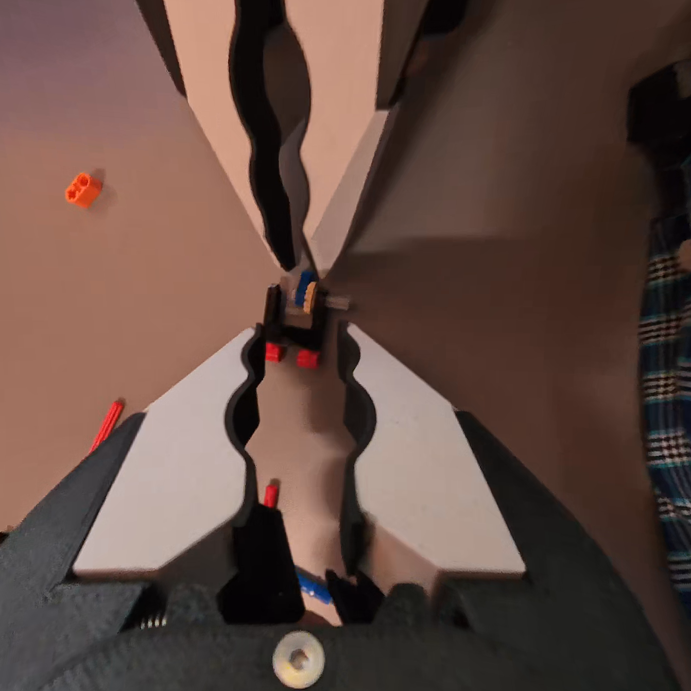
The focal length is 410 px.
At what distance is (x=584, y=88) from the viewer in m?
0.16

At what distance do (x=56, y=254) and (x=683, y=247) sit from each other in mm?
253

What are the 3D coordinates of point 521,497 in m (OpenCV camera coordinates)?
(0.031, 0.028, 0.076)

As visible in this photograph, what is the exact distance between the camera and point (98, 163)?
0.19m

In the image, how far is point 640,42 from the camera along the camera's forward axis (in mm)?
161

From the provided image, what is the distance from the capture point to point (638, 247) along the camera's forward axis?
0.16 meters

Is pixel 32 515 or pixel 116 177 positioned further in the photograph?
pixel 116 177

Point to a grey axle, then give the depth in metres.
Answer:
(338, 303), 0.167 metres

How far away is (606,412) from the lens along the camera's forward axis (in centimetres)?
15.7

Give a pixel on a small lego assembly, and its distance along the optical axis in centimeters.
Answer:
[292, 332], 16.8 centimeters

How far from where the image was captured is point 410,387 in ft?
0.34

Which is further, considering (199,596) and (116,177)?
(116,177)

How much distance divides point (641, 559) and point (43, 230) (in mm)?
288

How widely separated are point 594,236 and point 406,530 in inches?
5.45

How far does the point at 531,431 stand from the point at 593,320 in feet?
0.15

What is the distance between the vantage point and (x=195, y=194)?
183mm

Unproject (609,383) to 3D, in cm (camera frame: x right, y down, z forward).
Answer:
(9.2, 1.5, 15.8)

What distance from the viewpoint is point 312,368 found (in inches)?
6.80
